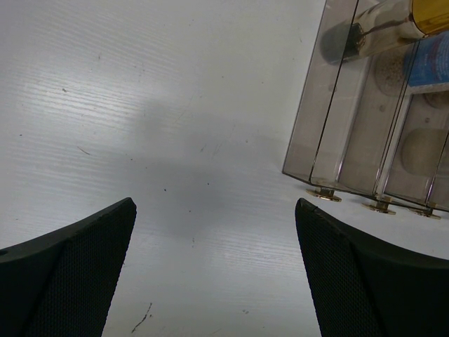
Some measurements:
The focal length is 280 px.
Question: how far in front of the tool tip is the beige yellow-lidded bottle at (393, 24), along the approach
a: 23.2 centimeters b: 15.8 centimeters
Answer: b

Question: Before grasping the beige yellow-lidded bottle at (393, 24), does the gripper need to go left?
a: Yes b: No
Answer: b

